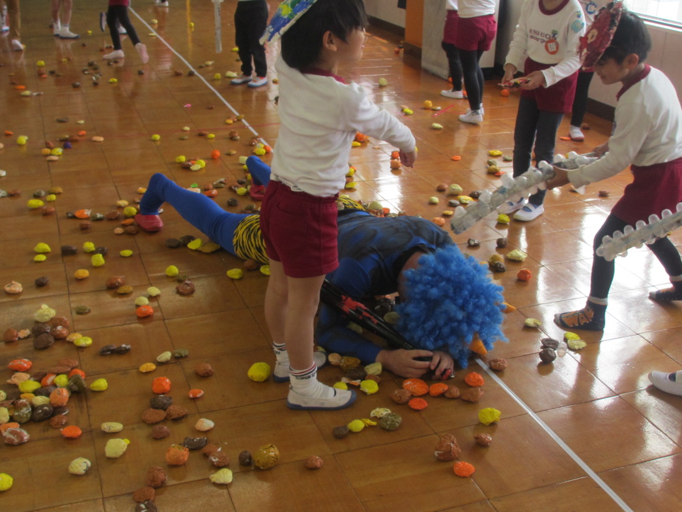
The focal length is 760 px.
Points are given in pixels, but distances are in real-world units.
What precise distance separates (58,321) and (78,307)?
149 mm

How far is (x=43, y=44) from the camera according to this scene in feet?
27.3

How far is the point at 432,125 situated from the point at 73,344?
142 inches

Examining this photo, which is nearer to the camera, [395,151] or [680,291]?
[680,291]

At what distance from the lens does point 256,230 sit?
132 inches

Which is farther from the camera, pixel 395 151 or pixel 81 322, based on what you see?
pixel 395 151

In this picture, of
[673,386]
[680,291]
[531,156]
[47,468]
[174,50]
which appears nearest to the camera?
[47,468]

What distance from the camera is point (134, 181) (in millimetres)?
4512

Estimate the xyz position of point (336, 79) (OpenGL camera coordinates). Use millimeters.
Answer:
(-13, 490, -2109)

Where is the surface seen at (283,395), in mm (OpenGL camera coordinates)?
(-200, -487, -2630)

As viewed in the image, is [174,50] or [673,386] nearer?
[673,386]

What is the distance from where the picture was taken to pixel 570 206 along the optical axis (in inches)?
171

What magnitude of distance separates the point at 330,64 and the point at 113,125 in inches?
151

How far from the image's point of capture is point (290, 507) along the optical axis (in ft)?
7.06

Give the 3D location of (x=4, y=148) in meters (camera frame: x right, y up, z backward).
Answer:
(-2.25, 0.72, -5.04)

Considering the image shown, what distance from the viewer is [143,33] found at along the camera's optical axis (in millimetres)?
9011

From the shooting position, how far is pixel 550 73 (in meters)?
3.66

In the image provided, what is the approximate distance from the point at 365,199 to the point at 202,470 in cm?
232

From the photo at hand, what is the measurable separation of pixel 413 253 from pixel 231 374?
2.63ft

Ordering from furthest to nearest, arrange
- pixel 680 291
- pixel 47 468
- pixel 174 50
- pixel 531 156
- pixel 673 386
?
pixel 174 50, pixel 531 156, pixel 680 291, pixel 673 386, pixel 47 468

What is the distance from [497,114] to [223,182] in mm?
2690

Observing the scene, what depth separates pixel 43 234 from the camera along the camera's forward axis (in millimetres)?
3780

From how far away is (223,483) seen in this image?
2.21 meters
